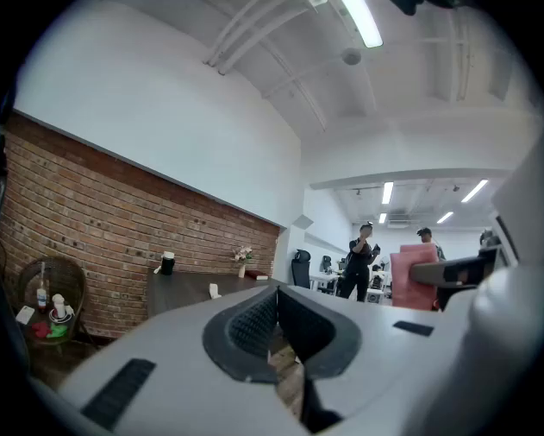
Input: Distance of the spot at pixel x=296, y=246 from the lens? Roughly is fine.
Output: 1.9 m
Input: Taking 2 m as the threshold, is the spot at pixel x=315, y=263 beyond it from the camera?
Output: Yep
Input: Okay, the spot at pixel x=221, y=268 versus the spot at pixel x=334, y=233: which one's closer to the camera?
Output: The spot at pixel x=221, y=268
